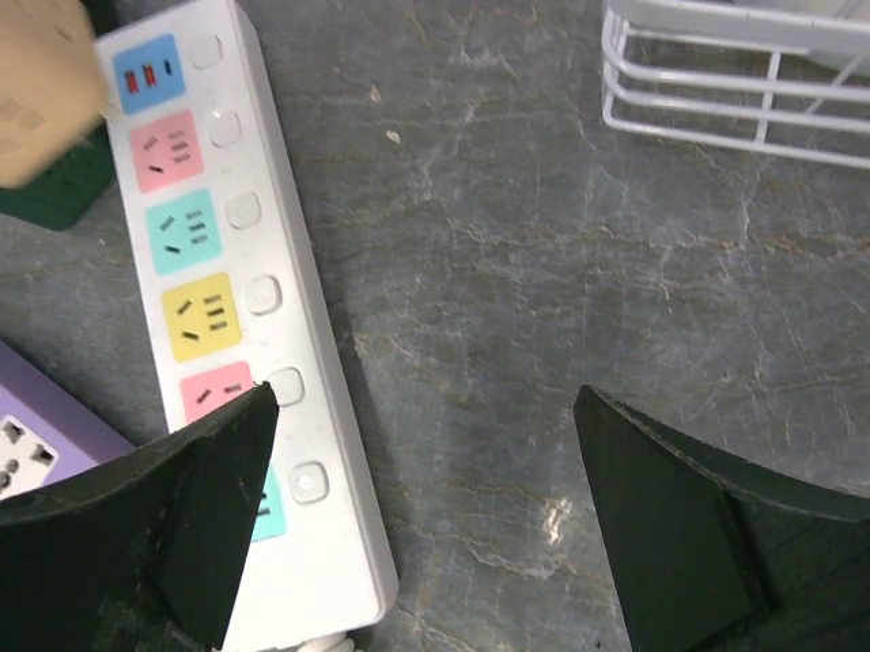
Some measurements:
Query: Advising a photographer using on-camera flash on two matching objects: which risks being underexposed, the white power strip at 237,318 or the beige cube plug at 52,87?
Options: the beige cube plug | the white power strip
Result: the white power strip
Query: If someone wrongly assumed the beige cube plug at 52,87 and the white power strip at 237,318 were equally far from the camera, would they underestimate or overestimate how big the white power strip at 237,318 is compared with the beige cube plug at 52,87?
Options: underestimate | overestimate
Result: underestimate
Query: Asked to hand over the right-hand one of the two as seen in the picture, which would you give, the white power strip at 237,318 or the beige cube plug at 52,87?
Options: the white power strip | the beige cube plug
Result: the white power strip
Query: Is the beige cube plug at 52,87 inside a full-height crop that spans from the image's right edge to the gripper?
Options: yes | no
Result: no
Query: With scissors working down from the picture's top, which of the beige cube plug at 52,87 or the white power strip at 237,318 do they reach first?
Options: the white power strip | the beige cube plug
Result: the beige cube plug
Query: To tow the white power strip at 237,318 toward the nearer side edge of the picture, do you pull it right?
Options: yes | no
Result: no
